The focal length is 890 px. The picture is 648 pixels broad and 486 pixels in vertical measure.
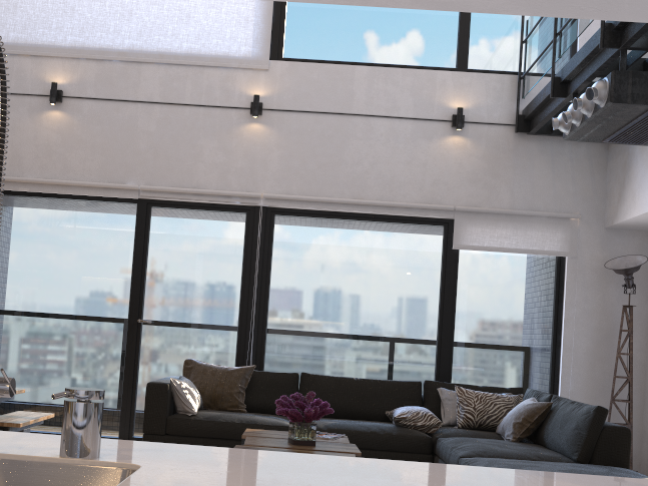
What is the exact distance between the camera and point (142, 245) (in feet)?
24.6

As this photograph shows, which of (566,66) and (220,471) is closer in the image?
(220,471)

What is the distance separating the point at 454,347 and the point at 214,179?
247 cm

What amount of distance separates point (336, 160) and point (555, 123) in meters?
2.02

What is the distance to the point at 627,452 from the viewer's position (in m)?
5.17

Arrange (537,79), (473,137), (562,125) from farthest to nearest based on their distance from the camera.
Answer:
(473,137)
(537,79)
(562,125)

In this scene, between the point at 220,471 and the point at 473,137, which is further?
the point at 473,137

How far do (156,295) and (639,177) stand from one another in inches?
156

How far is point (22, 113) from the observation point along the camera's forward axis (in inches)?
298

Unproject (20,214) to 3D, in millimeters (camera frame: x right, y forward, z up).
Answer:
(-2604, 7536, 242)

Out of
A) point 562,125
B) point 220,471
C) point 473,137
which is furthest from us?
point 473,137

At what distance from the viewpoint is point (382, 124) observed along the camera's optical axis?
7603 millimetres

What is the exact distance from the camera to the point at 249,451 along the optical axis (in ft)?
6.37

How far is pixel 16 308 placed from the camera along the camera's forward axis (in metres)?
7.45

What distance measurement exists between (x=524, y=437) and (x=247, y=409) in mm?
2104

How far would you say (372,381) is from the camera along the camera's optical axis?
6926 mm

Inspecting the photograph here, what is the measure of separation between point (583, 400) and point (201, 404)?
3.18 meters

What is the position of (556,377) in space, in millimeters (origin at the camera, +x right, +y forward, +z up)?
(1934, 7449, -1121)

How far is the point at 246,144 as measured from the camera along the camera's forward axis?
24.8ft

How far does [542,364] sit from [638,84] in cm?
288

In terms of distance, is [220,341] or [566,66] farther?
[220,341]

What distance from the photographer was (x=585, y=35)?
7714mm

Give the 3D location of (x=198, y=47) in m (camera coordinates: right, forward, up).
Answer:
(-1.07, 7.64, 1.67)
